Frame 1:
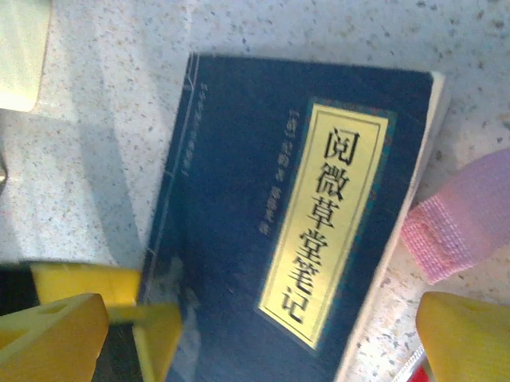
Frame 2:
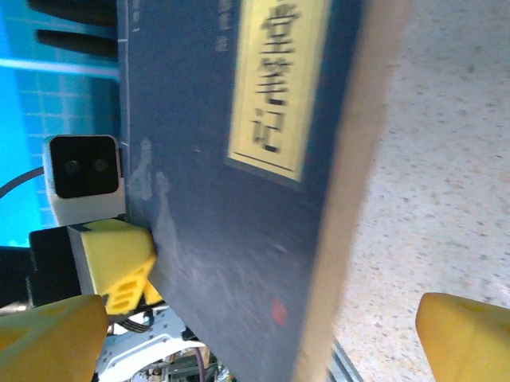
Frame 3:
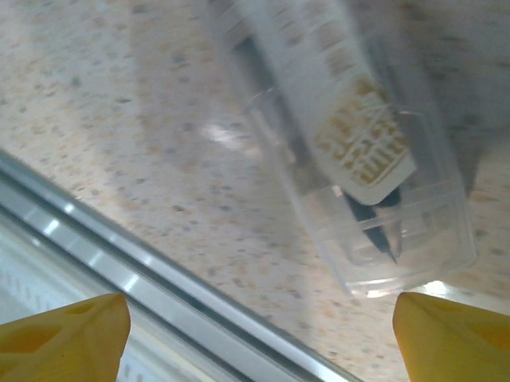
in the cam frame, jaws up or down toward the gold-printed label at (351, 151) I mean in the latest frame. Head up to aim at the gold-printed label at (351, 151).
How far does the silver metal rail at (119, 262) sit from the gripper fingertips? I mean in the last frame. Close to 11 centimeters.
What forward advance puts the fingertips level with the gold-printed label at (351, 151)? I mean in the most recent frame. It's 1 centimeter.
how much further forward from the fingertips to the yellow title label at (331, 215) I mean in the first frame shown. That'd be 3 centimeters.
